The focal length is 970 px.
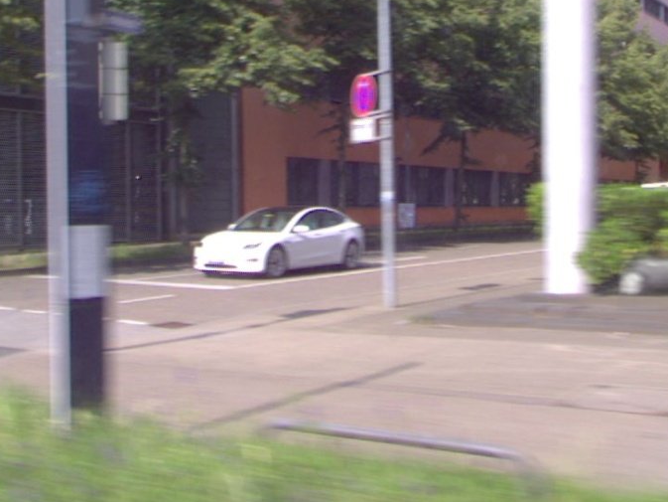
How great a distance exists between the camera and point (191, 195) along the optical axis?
27.1 metres

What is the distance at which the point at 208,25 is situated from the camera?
24.8 meters

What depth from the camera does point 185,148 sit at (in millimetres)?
26949

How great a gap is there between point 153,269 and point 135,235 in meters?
8.27

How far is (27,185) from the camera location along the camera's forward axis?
1050 inches

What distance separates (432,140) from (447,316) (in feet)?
115

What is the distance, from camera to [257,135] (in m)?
35.1

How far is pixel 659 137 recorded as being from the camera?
53666mm

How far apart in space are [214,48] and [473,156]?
88.8 feet

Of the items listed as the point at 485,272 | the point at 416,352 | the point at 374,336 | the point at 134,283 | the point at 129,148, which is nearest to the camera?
the point at 416,352

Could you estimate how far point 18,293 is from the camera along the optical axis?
1664 cm

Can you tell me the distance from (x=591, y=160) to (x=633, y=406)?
18.5 feet

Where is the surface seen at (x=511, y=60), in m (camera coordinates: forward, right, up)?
(42.75, 7.81, 8.07)

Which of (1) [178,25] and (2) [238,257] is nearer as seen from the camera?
(2) [238,257]

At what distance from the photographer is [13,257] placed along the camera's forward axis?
22135 mm

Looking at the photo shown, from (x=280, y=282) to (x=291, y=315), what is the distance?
17.9 feet

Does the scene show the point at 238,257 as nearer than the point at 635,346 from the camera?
No

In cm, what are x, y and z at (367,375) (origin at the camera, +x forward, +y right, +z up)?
(861, 29, -105)

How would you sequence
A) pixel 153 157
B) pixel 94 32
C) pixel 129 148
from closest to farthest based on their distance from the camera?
pixel 94 32, pixel 153 157, pixel 129 148

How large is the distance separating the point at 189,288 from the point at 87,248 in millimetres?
12089

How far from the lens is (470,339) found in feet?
34.4

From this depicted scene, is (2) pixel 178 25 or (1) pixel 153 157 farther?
(1) pixel 153 157

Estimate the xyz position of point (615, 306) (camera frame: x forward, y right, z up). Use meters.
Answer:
(11.54, 3.33, -0.63)
